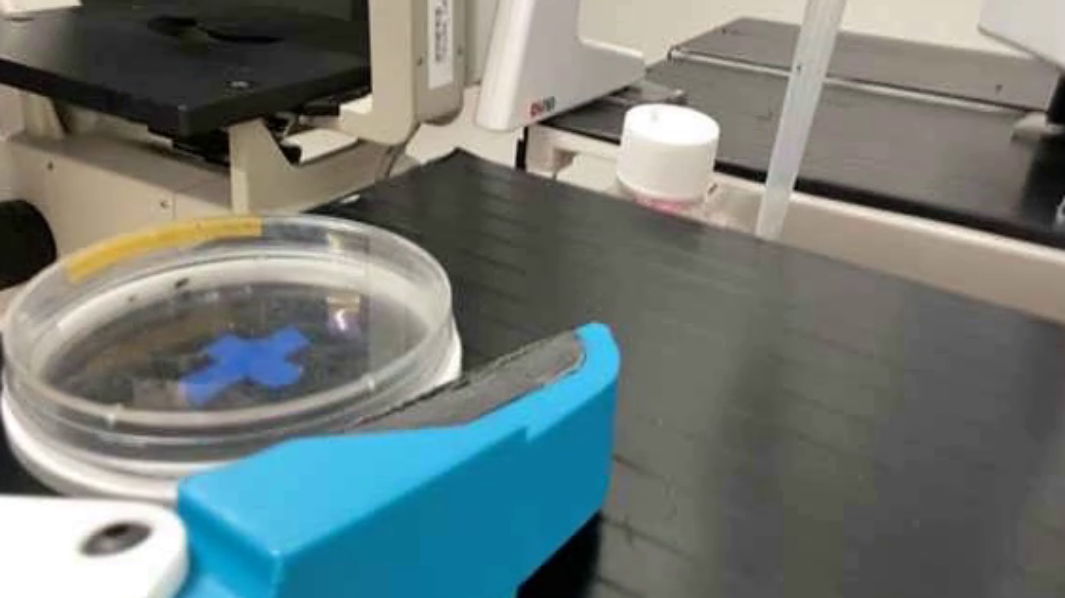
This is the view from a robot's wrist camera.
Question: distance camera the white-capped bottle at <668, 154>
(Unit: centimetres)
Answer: 33.8 centimetres

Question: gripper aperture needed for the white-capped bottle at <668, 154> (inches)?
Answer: 1.5 inches

